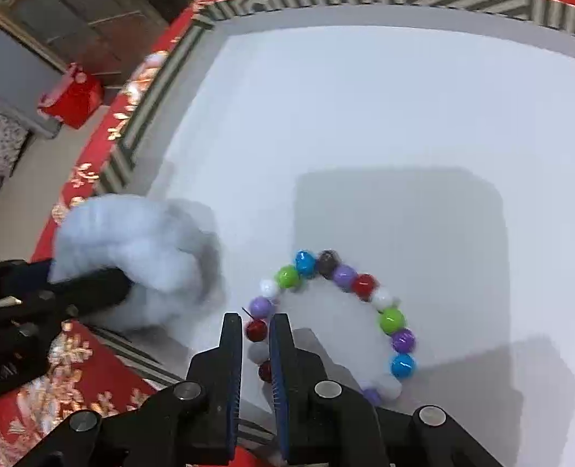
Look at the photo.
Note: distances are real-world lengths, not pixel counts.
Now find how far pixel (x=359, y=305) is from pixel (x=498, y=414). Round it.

7 centimeters.

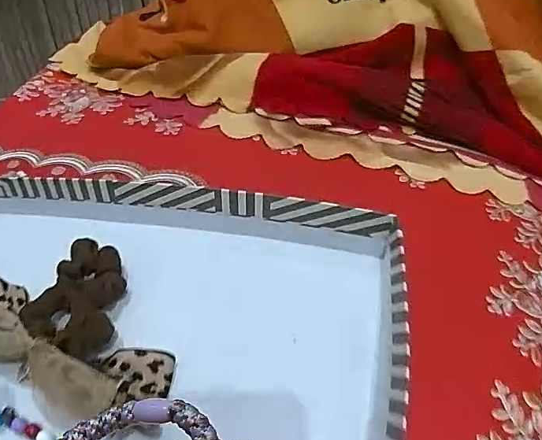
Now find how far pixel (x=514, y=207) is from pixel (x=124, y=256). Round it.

30 centimeters.

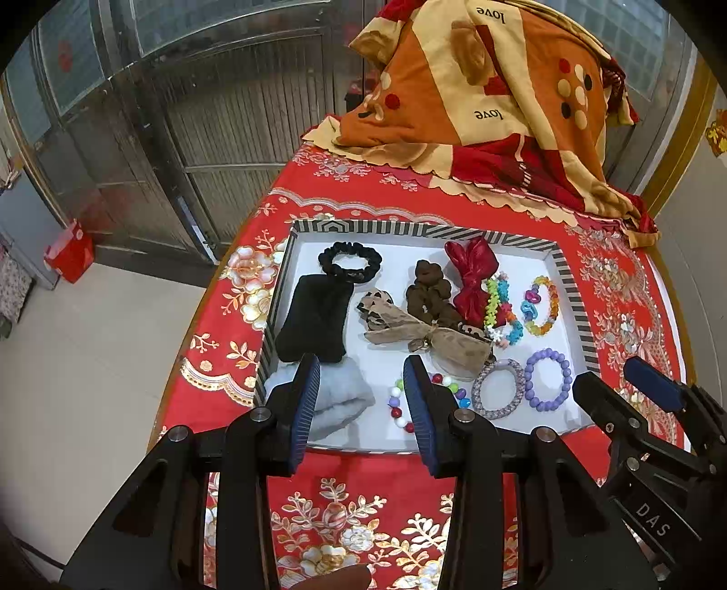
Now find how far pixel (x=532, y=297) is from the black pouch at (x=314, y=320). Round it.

25 centimeters.

